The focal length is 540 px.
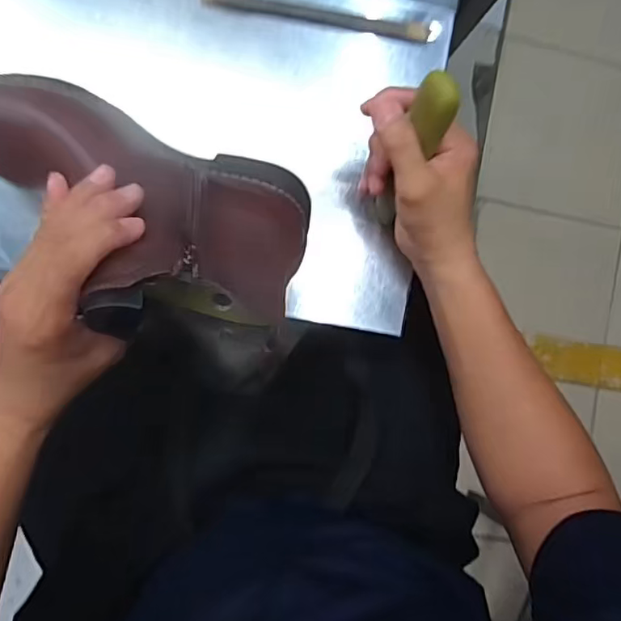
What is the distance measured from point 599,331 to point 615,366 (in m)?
0.091

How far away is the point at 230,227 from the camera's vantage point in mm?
354

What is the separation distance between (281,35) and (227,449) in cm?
37.4

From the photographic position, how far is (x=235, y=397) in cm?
50.8

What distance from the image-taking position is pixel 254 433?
506mm

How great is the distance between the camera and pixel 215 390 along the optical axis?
0.504m

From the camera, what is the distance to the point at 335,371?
51.1cm

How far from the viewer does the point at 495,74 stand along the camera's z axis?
1243 millimetres

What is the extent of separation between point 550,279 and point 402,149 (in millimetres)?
1076

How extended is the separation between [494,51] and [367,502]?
116.9 centimetres

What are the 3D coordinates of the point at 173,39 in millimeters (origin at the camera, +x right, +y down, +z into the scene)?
(-116, -232, 457)

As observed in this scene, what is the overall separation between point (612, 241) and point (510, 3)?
61.2 centimetres

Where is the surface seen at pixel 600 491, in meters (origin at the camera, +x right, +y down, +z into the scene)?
(0.217, 0.135, 0.397)

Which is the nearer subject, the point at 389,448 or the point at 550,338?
the point at 389,448

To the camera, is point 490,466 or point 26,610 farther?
point 26,610

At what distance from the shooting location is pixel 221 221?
1.162 ft

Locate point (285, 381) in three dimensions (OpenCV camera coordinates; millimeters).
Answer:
(-23, 67, 515)

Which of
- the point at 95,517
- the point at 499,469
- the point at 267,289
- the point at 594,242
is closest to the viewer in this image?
the point at 267,289

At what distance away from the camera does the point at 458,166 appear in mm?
373

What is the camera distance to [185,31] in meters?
0.459

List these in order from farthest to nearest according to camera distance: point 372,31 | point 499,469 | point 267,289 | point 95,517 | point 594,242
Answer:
point 594,242
point 95,517
point 372,31
point 499,469
point 267,289

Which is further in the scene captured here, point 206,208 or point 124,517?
point 124,517

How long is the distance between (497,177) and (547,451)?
1001mm
